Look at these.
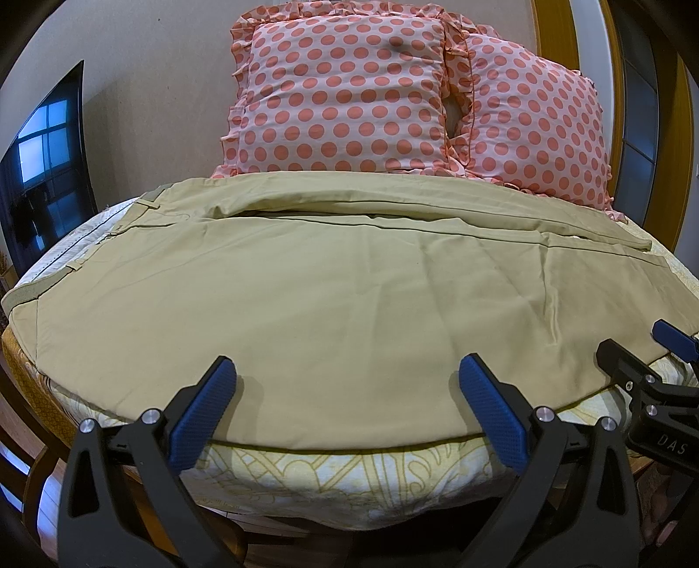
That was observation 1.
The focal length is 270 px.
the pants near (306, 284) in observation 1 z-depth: 17.1 centimetres
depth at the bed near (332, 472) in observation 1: 8.2 centimetres
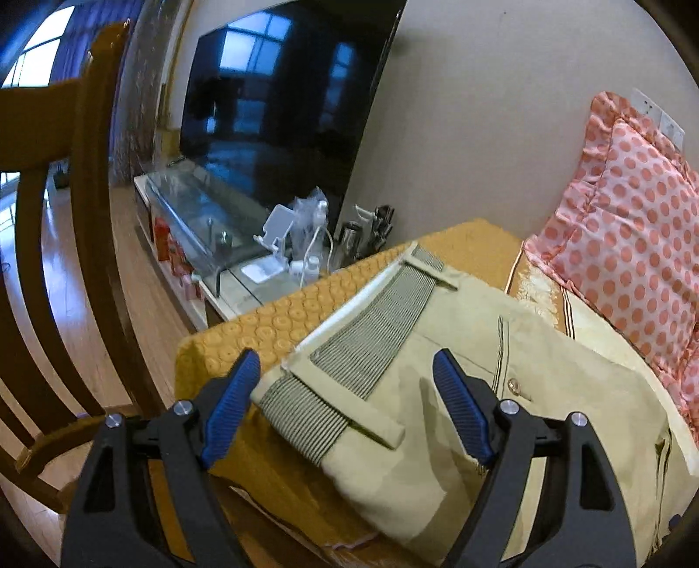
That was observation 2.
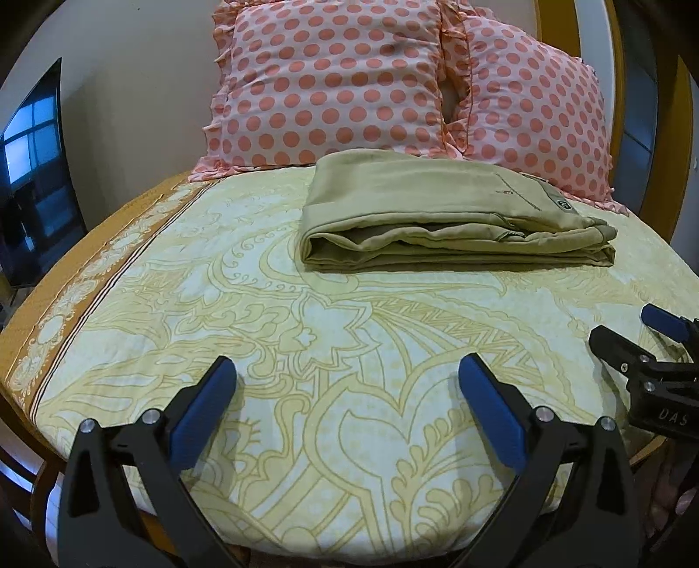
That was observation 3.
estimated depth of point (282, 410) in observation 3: 10.4 centimetres
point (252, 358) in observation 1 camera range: 12.1 centimetres
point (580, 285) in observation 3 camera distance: 16.5 centimetres
